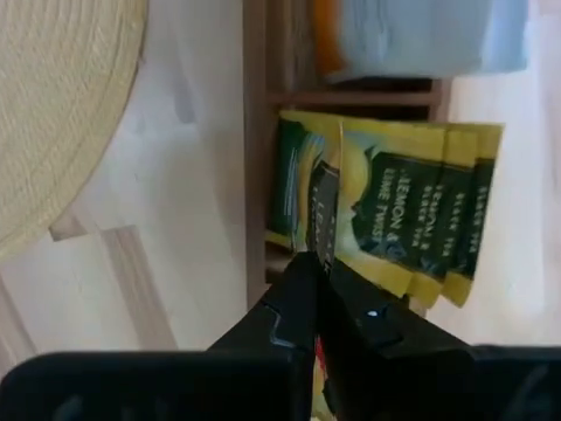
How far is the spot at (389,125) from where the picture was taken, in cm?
About 14 centimetres.
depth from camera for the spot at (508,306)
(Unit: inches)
About 9 inches.
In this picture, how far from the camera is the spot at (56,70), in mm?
About 173 millimetres.
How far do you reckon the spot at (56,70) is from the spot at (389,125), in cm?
About 15 centimetres.
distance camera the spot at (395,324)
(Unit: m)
About 0.07 metres.
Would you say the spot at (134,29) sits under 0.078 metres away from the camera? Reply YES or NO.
NO.
